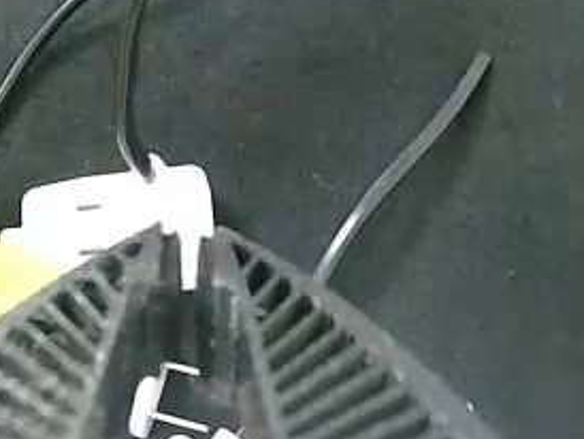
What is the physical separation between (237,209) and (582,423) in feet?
0.331

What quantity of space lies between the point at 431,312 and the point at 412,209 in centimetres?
2.7

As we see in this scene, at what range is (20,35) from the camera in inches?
10.75

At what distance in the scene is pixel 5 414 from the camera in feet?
0.305

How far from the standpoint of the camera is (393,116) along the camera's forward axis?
0.268 meters

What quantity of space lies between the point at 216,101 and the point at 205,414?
83 mm

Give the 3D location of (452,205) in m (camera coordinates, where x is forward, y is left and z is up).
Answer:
(0.262, -0.043, 0.004)

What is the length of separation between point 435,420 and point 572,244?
0.176 m

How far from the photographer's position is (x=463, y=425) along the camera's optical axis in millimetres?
94

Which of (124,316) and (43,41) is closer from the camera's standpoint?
(124,316)

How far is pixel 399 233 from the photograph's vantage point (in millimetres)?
261

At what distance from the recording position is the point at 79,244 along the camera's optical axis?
25.3 centimetres

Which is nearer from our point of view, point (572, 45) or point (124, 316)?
point (124, 316)

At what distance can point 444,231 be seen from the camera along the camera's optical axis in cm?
26.1

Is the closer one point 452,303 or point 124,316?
point 124,316

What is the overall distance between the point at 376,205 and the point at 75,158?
0.083 meters

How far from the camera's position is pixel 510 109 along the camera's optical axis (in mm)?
268

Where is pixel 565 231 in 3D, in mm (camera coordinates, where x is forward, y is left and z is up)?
(261, -72, -3)

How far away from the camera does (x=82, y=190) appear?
0.841ft

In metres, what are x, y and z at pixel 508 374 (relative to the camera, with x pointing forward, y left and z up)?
(0.253, -0.054, -0.038)

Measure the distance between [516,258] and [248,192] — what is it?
0.073 metres
